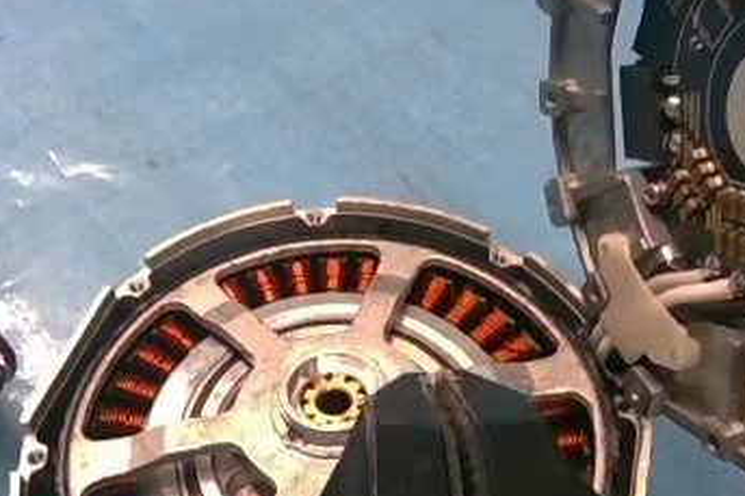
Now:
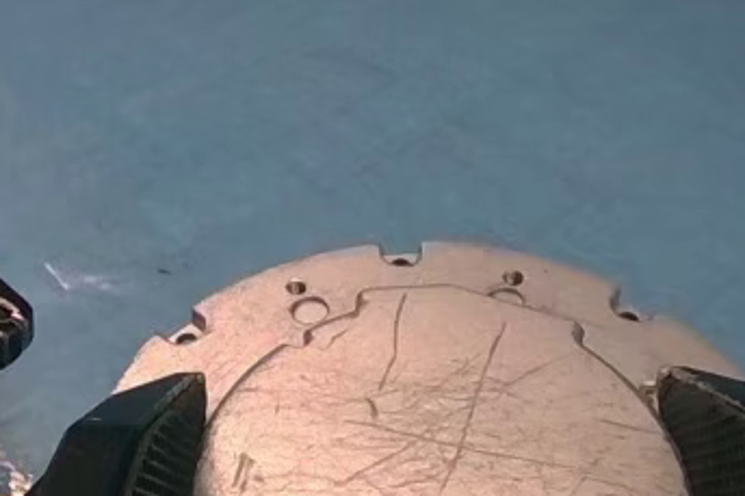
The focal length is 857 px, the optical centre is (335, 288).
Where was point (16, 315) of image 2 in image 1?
moved
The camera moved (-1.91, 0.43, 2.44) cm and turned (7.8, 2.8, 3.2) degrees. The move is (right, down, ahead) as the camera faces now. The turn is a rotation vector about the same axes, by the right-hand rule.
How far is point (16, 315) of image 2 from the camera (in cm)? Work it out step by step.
In image 1: it moved, so can't triangulate
Depth by eye ~ 11.9 cm
